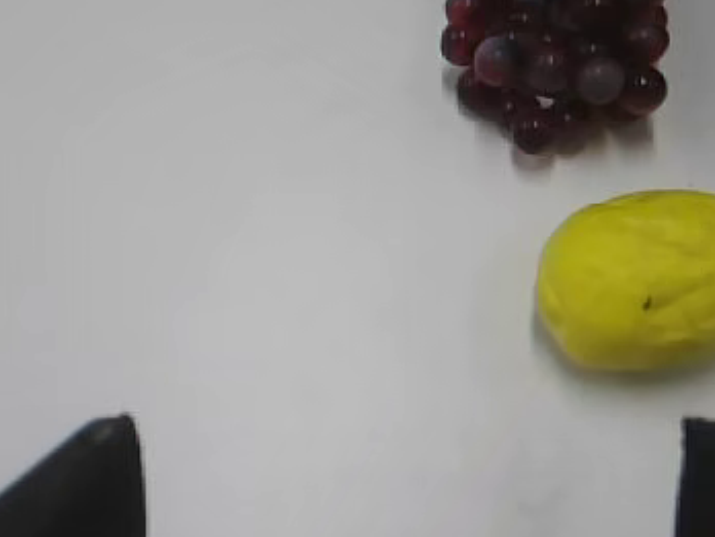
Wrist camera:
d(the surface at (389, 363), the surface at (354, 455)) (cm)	4
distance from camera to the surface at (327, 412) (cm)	37
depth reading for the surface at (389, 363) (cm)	38
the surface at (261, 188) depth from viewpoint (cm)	40
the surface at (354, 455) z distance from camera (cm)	37
